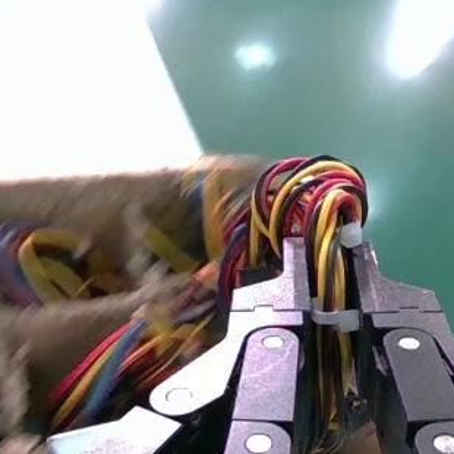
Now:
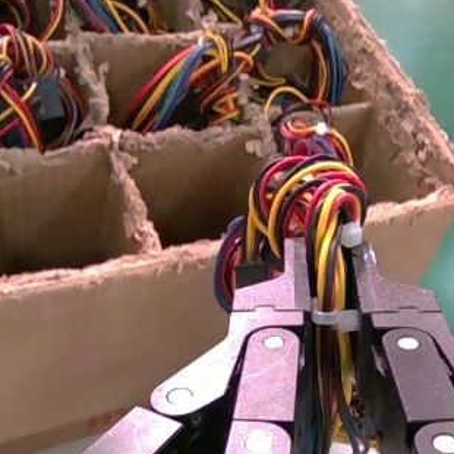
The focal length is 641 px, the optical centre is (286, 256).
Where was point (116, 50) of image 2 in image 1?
[38, 328]
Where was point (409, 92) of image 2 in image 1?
hidden
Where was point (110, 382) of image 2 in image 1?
out of view
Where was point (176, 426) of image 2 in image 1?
on the gripper
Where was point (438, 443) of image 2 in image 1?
on the gripper
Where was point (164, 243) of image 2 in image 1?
out of view
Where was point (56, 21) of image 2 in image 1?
out of view
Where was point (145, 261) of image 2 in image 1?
out of view
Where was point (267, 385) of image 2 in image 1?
on the gripper
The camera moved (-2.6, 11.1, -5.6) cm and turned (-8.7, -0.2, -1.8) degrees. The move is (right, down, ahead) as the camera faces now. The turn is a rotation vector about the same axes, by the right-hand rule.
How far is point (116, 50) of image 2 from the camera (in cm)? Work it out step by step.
In image 1: (38, 328)
Lens distortion: small
Corrected for the turn = (38, 328) rotated by (8.7, 0.2, 1.8) degrees = (41, 223)
Disparity in y = 223 − 50 = 173 px
Pixels from centre = 223 − 256 = -33 px
Depth = (focal length × move down − pixels from centre × move ahead) / disparity = (641 × 11.1 − (-33) × (-5.6)) / 173 = (7115.1 − 184.8) / 173 = 6930.3 / 173 = 40.1 cm
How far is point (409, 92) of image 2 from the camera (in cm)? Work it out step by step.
In image 1: hidden, so can't triangulate
Estimated depth ≈ 42.0 cm
